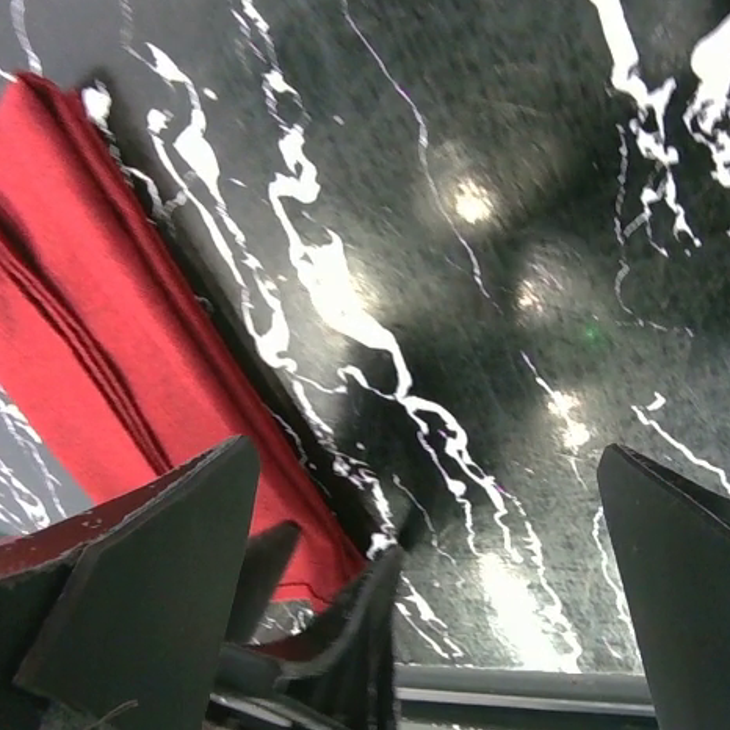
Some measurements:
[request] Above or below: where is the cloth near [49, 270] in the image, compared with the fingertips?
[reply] The cloth near [49, 270] appears above the fingertips in the image.
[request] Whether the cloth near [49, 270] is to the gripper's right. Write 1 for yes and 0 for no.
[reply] 0
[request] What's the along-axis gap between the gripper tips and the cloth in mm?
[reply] Close to 125 millimeters.
